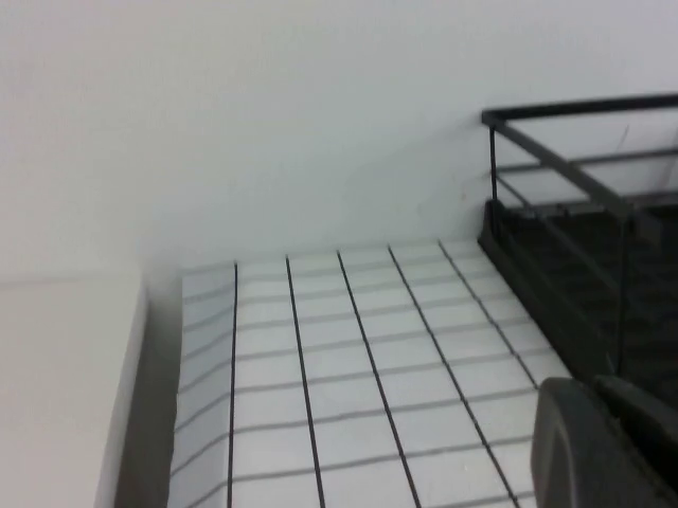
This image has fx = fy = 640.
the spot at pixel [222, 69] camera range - 0.52 metres
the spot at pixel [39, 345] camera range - 0.50 metres
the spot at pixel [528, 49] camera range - 0.55 metres
